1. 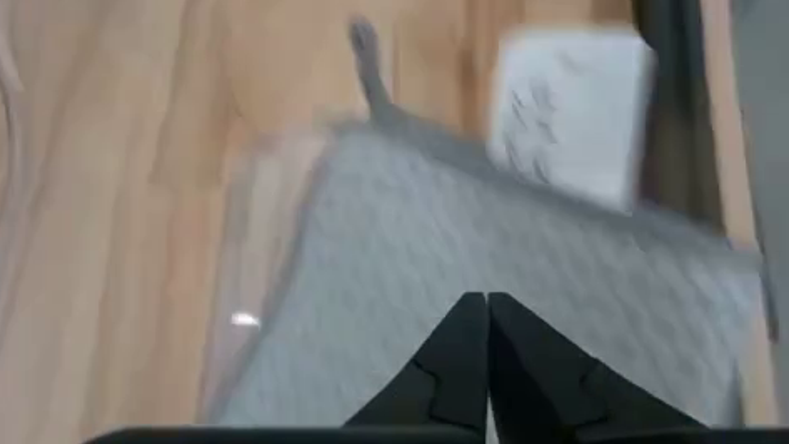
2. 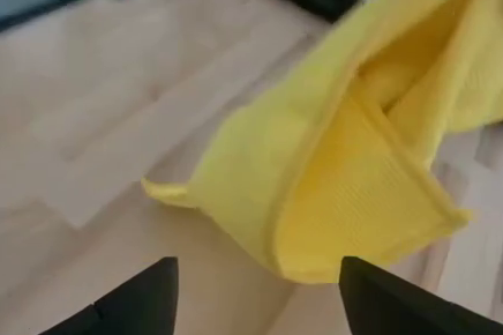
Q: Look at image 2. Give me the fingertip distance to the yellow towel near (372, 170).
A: roughly 7.1 centimetres
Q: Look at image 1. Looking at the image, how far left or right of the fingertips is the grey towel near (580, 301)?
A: It comes to 2.2 centimetres right.
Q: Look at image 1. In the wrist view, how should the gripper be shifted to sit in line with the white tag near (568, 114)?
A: I'd say 2.0 centimetres right and 3.4 centimetres up.
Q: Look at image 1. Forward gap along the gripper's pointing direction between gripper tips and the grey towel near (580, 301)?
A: The grey towel near (580, 301) is 1.7 centimetres ahead.
